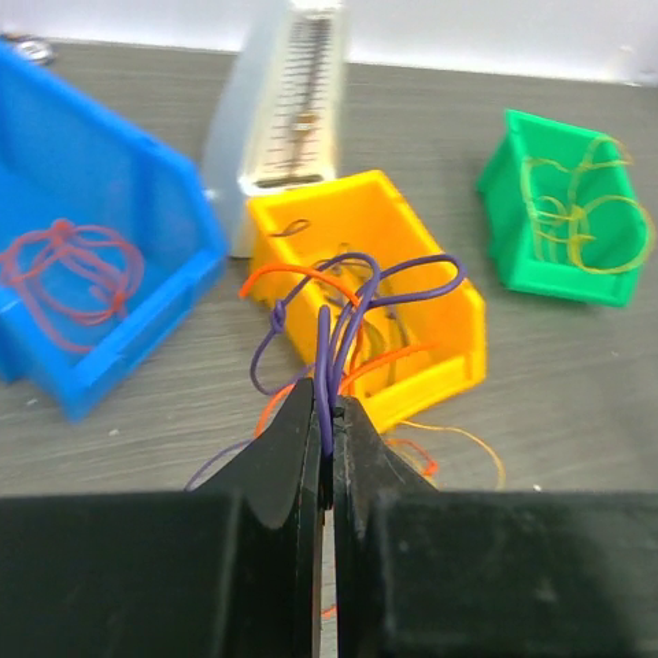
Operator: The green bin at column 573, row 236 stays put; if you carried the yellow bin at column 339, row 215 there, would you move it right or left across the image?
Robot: Right.
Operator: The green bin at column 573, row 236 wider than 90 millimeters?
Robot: Yes.
